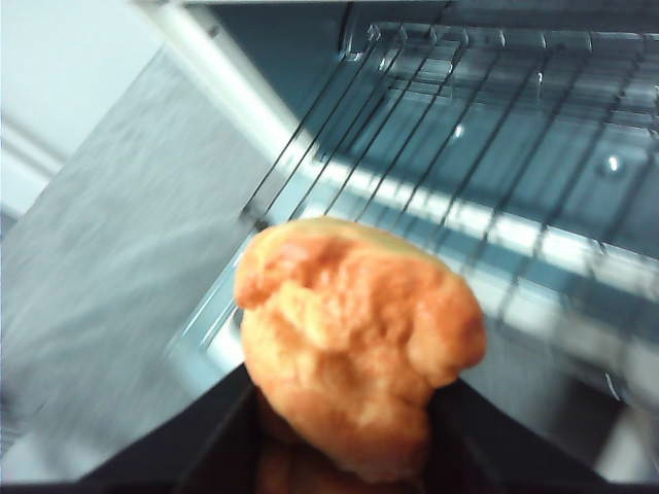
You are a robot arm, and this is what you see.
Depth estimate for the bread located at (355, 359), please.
82 millimeters
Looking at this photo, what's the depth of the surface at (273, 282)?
87 millimeters
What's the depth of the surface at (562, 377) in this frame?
237 millimeters
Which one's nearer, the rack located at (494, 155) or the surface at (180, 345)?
the rack located at (494, 155)
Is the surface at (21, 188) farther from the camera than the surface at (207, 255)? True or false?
true
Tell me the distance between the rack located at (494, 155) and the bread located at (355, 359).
247 millimeters
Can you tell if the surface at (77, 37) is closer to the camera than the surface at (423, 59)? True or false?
false
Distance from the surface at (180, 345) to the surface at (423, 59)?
294 millimeters
